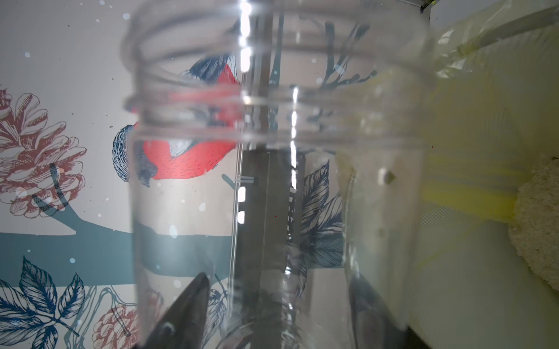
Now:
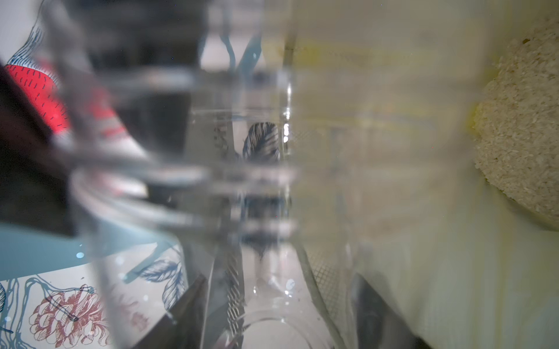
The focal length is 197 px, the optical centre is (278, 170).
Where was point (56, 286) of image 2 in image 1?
[122, 299]
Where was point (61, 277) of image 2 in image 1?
[128, 291]
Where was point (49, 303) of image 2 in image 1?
[113, 314]
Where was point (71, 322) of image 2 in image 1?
[124, 336]
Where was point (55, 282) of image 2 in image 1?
[122, 295]
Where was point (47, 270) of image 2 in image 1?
[119, 282]
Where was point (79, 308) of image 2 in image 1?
[133, 324]
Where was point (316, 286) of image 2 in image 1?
moved
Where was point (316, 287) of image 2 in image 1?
moved
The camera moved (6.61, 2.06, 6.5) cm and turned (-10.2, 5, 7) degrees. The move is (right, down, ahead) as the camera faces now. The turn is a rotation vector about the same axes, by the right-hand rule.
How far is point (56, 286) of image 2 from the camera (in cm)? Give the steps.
In image 1: (122, 299)
Lens distortion: small, but non-square pixels can throw off triangulation
Depth by eye ≈ 34.0 cm
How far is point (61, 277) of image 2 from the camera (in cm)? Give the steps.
In image 1: (128, 291)
Lens distortion: small, but non-square pixels can throw off triangulation
Depth by eye ≈ 34.1 cm
